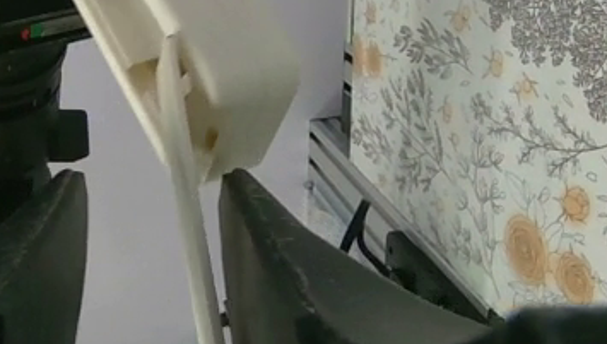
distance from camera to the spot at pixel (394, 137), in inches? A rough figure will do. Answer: Close to 24 inches.
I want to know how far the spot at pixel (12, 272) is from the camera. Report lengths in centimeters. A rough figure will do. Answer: It's about 9 centimeters away.
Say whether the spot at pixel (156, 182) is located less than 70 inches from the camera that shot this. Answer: Yes.
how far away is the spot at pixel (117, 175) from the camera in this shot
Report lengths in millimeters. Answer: Looks like 738 millimeters.
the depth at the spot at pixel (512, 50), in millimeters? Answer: Approximately 436 millimeters.
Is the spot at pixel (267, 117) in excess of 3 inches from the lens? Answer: Yes.
